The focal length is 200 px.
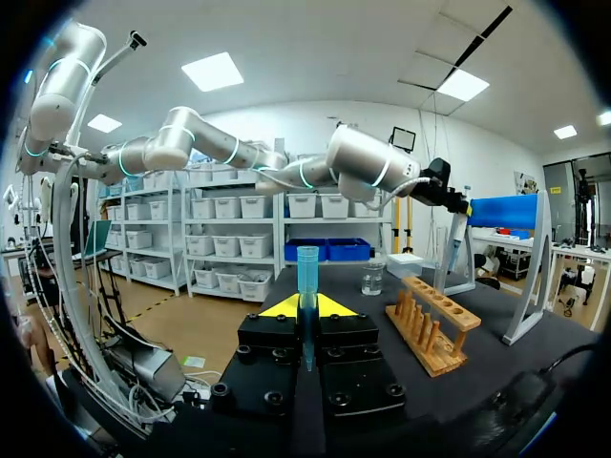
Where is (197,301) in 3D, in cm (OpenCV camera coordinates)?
(-131.9, 92.4, 197.2)

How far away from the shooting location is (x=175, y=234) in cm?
249.9

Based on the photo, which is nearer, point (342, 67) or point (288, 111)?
point (342, 67)

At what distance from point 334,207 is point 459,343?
5.729 feet

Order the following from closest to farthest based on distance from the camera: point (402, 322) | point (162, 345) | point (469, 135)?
point (402, 322)
point (162, 345)
point (469, 135)

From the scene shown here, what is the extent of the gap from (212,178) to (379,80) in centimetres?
232.5

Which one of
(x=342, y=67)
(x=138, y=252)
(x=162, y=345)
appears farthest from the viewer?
(x=138, y=252)

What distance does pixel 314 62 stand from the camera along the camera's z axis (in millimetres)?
1678

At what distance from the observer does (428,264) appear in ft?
2.188

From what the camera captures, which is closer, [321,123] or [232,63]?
[232,63]

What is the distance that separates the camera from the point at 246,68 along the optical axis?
5.540 ft

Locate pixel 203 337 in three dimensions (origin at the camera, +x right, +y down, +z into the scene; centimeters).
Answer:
(-88.2, 96.0, 131.2)

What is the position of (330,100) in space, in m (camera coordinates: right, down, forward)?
(0.301, -1.725, 2.473)

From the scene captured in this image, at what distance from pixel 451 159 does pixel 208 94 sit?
3648 millimetres

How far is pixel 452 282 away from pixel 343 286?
378 millimetres

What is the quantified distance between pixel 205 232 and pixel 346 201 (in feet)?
6.346

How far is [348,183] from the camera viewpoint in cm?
40.4

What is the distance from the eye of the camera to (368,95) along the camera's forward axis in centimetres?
229.2

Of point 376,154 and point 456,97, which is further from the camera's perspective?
point 456,97

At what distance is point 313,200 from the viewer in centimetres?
193.4

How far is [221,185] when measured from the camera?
82.21 inches

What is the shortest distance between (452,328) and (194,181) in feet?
8.288

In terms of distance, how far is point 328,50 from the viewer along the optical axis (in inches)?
57.57
